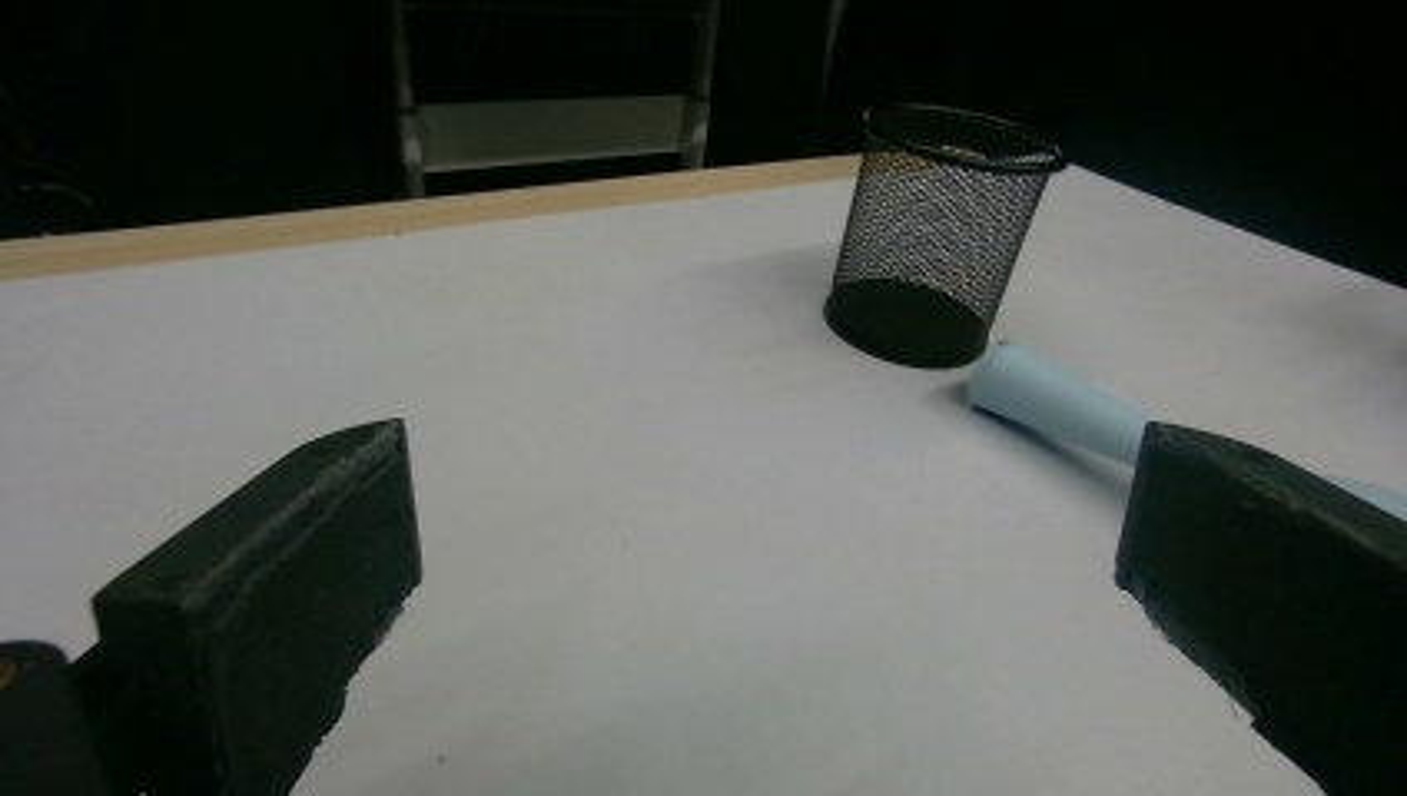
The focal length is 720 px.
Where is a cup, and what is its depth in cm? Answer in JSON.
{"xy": [960, 167], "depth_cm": 28.3}
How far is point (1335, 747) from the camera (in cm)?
6.4
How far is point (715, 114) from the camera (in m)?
1.995
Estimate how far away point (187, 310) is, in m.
0.310
